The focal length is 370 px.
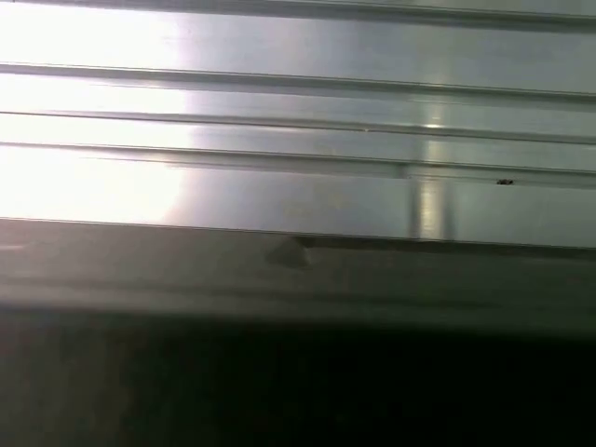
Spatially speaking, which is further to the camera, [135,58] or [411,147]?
[411,147]

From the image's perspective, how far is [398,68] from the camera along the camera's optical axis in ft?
0.628

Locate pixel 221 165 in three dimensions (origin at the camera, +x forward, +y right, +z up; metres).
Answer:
(0.214, -0.043, 0.036)

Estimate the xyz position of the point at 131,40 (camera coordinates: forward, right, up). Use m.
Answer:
(0.189, -0.085, 0.096)

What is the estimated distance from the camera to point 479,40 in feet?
0.622

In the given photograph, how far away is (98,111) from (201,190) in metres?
0.068

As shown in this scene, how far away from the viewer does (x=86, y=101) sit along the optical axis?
19.4 centimetres

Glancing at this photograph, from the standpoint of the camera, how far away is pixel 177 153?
21.2 cm

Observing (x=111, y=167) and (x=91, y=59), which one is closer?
(x=91, y=59)

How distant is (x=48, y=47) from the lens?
189 mm

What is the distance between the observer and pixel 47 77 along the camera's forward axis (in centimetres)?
19.2

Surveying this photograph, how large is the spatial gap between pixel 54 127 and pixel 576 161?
296mm

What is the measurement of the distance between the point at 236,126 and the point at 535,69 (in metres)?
0.162

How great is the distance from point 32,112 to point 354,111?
0.566 feet

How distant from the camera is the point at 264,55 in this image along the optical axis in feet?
0.624

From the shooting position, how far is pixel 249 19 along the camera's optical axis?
0.188 meters

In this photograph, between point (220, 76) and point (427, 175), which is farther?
point (427, 175)

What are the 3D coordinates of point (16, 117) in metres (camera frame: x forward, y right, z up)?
(0.195, -0.149, 0.058)

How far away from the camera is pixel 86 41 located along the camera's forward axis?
0.618 ft

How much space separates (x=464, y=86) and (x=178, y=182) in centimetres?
16.6

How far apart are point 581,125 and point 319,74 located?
15.0cm
